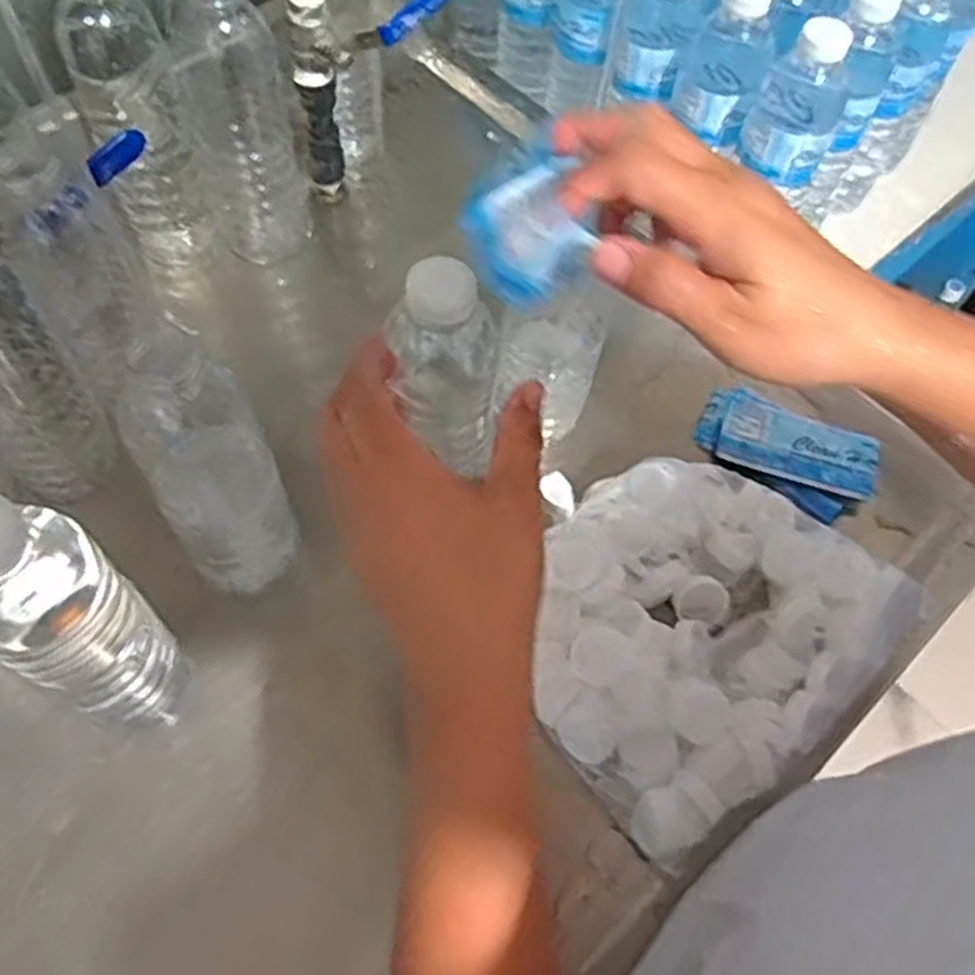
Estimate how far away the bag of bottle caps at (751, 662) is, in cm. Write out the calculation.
Endpoints: (893, 567), (640, 854)
Actual size ≈ 22.0 cm
Apparent size = √((893 − 640)² + (854 − 567)²) = 383 px
Focal length ≈ 880 px
Distance from the camera = focal length × actual size ÷ apparent size = 880 × 22.0 ÷ 383 = 50.5 cm
